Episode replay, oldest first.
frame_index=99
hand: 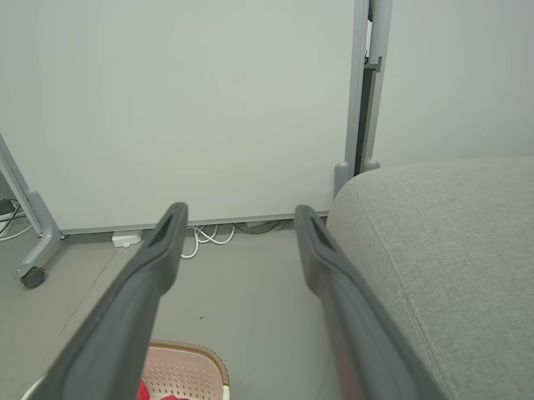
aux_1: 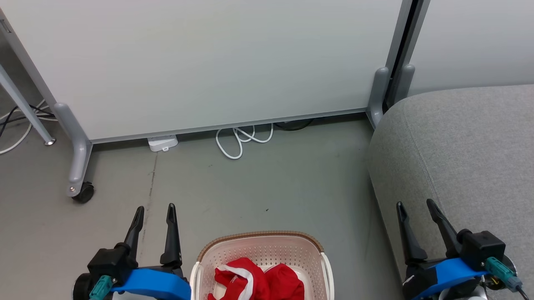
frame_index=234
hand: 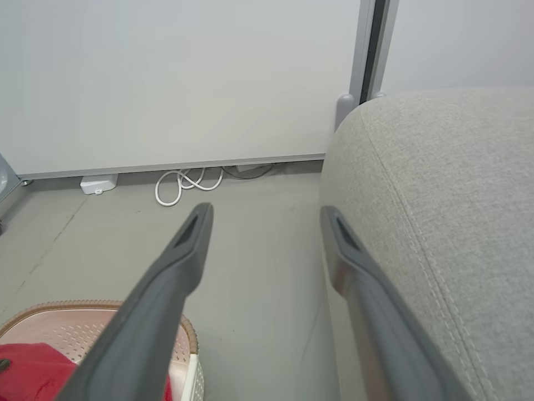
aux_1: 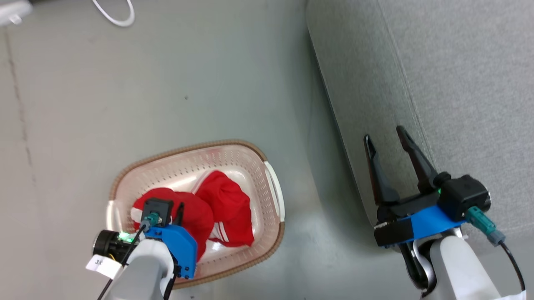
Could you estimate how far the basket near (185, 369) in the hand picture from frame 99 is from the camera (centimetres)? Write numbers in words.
Forty-five centimetres

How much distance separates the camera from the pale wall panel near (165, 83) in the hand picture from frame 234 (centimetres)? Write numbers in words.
Sixty-one centimetres

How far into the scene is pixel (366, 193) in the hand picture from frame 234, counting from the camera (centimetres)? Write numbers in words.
Twenty-seven centimetres

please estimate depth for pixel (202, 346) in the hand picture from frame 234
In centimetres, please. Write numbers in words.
Forty-seven centimetres

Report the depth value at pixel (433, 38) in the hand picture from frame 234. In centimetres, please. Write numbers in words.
Fifty-five centimetres

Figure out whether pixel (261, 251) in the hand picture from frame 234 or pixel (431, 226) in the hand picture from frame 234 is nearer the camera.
Pixel (431, 226) in the hand picture from frame 234

